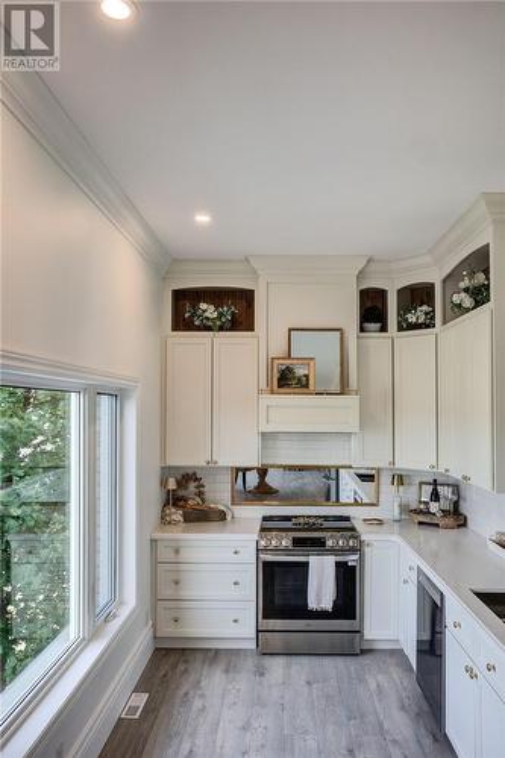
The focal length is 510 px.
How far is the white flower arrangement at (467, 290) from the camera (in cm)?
325.8
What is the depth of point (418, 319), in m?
4.11
